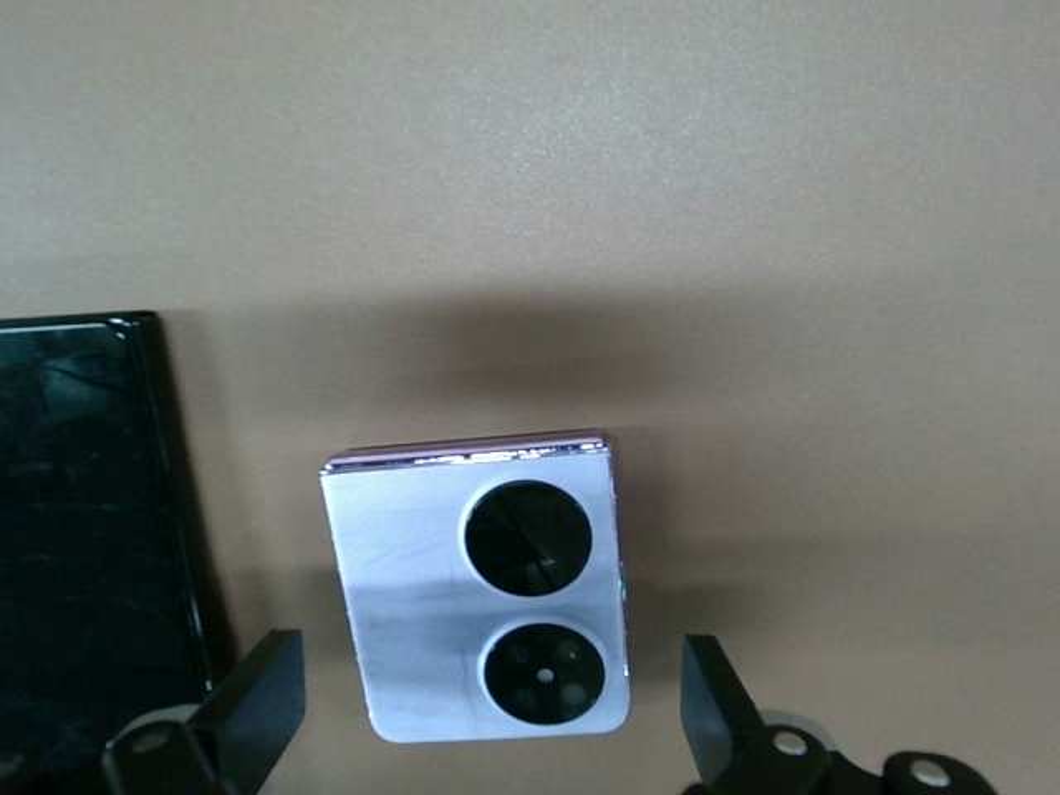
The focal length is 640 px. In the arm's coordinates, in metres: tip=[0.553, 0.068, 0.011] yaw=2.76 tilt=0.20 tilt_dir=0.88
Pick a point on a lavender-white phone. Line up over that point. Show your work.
Lavender-white phone: pixel (479, 603)
Going straight down, the gripper lands at: (496, 637)
Gap right in the image ≈ -0.005 m
Gap up in the image ≈ 0.009 m
Image right, in the arm's axes = (cos(yaw), sin(yaw)) = (cos(2.76), sin(2.76)) = (-0.928, 0.372)
Image up, in the arm's axes = (-sin(yaw), cos(yaw)) = (-0.372, -0.928)
Move = gap right · image right + gap up · image up = -0.005 · (-0.928, 0.372) + 0.009 · (-0.372, -0.928) = (0.001, -0.010) m
New position = tip + move = (0.553, 0.068) + (0.001, -0.010) = (0.554, 0.058) m
Distance to move = √(0.001² + (-0.010)²) = 0.010 m
Lined up before moving (within 0.02 m)? 0.010 < 0.02, so yes
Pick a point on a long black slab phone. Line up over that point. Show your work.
Long black slab phone: pixel (93, 532)
Going straight down, the gripper lands at: (496, 637)
Gap right in the image ≈ -0.110 m
Gap up in the image ≈ 0.026 m
Image right, in the arm's axes = (cos(yaw), sin(yaw)) = (cos(2.76), sin(2.76)) = (-0.928, 0.372)
Image up, in the arm's axes = (-sin(yaw), cos(yaw)) = (-0.372, -0.928)
Move = gap right · image right + gap up · image up = -0.110 · (-0.928, 0.372) + 0.026 · (-0.372, -0.928) = (0.092, -0.065) m
New position = tip + move = (0.553, 0.068) + (0.092, -0.065) = (0.645, 0.003) m
Distance to move = √(0.092² + (-0.065)²) = 0.113 m
Lined up before moving (within 0.02 m)? 0.113 ≥ 0.02, so no
